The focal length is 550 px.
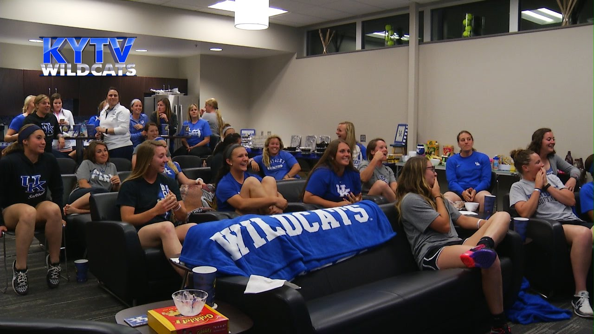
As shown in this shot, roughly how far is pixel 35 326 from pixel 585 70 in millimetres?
7305

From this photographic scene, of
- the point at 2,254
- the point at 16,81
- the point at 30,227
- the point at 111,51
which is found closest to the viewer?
the point at 30,227

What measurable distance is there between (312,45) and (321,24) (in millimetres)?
558

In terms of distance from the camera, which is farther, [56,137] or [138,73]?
[138,73]

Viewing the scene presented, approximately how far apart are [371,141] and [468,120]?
3234mm

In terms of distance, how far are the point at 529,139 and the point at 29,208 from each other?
6368 mm

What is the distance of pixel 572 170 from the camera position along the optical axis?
5.80m

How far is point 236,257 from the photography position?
286 centimetres

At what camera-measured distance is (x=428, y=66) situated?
8844 millimetres

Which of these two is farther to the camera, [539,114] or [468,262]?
[539,114]

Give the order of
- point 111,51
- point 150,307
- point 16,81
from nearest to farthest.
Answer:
1. point 150,307
2. point 111,51
3. point 16,81

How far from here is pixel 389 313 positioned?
2.82 m

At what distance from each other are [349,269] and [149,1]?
6.62m

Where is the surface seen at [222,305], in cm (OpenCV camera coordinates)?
(-34, 64, 251)

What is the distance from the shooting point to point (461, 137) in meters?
6.41

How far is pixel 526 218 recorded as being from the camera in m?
4.32

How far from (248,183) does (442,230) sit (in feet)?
5.47

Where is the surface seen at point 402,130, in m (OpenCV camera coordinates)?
(1.75, -0.61, 9.09)

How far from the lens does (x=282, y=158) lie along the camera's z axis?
6375 millimetres

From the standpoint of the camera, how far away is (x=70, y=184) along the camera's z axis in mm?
5371

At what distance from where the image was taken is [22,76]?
10.9m

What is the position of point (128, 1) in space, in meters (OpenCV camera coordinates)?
(-2.63, -2.58, 8.51)

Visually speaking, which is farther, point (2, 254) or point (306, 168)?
point (306, 168)
